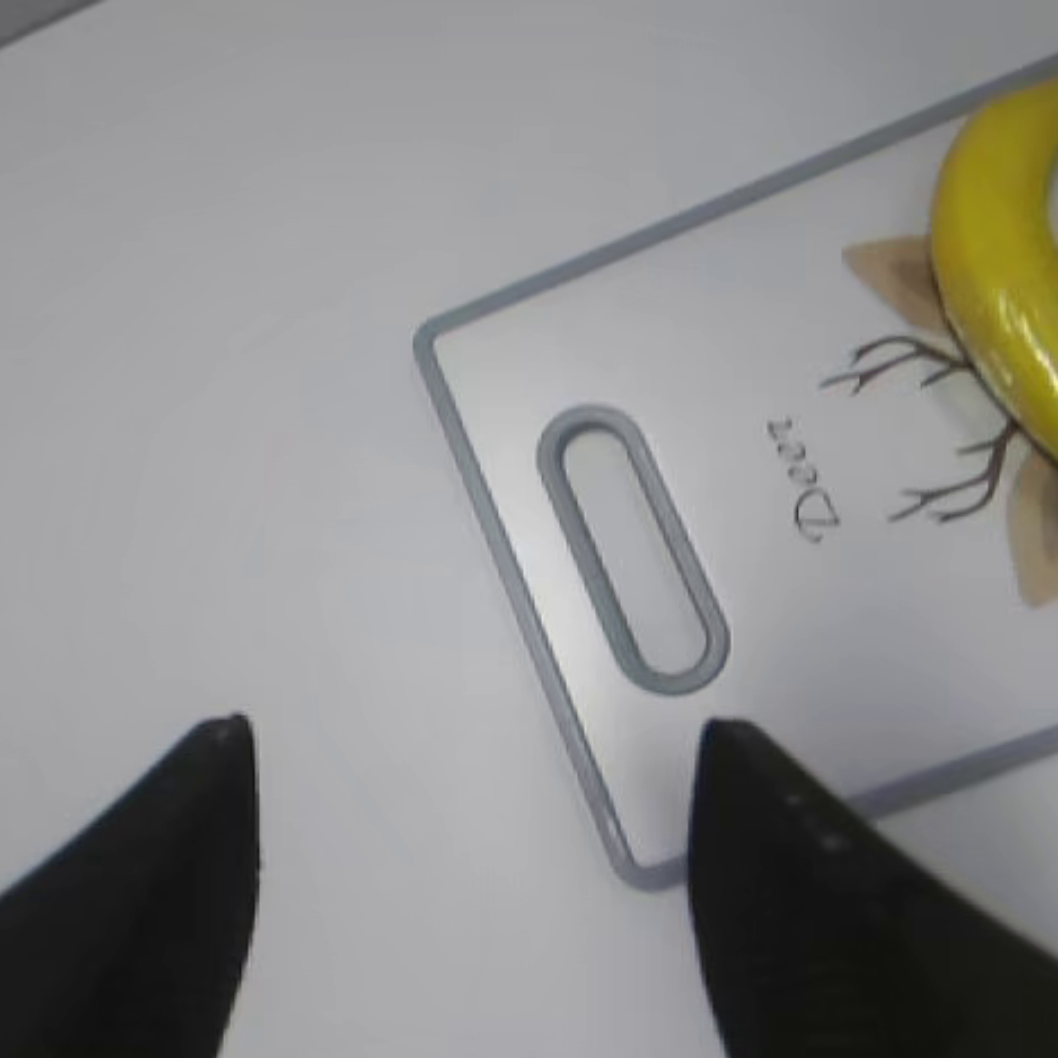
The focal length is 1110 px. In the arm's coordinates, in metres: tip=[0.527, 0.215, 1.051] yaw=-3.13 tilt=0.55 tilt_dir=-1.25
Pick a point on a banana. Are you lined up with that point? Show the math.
Banana: at (1034, 337)
Going straight down, the gripper lands at: (599, 717)
Error right in the image ≈ 0.139 m
Error up in the image ≈ 0.121 m
Image right, in the arm's axes = (cos(yaw), sin(yaw)) = (cos(-3.13), sin(-3.13)) = (-1.000, -0.012)
Image up, in the arm's axes = (-sin(yaw), cos(yaw)) = (0.012, -1.000)
Move = error right × image right + error up × image up = 0.139 × (-1.000, -0.012) + 0.121 × (0.012, -1.000) = (-0.138, -0.123) m
Goal = tip + move = (0.527, 0.215) + (-0.138, -0.123) = (0.389, 0.092) m
Distance to move = √((-0.138)² + (-0.123)²) = 0.185 m
Lined up (within 0.02 m)? 0.185 ≥ 0.02, so no
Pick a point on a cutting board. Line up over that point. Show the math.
Cutting board: at (756, 497)
Going straight down, the gripper lands at: (599, 717)
Error right in the image ≈ 0.056 m
Error up in the image ≈ 0.077 m
Image right, in the arm's axes = (cos(yaw), sin(yaw)) = (cos(-3.13), sin(-3.13)) = (-1.000, -0.012)
Image up, in the arm's axes = (-sin(yaw), cos(yaw)) = (0.012, -1.000)
Move = error right × image right + error up × image up = 0.056 × (-1.000, -0.012) + 0.077 × (0.012, -1.000) = (-0.055, -0.078) m
Goal = tip + move = (0.527, 0.215) + (-0.055, -0.078) = (0.472, 0.137) m
Distance to move = √((-0.055)² + (-0.078)²) = 0.095 m
Lined up before the move (within 0.02 m)? 0.095 ≥ 0.02, so no
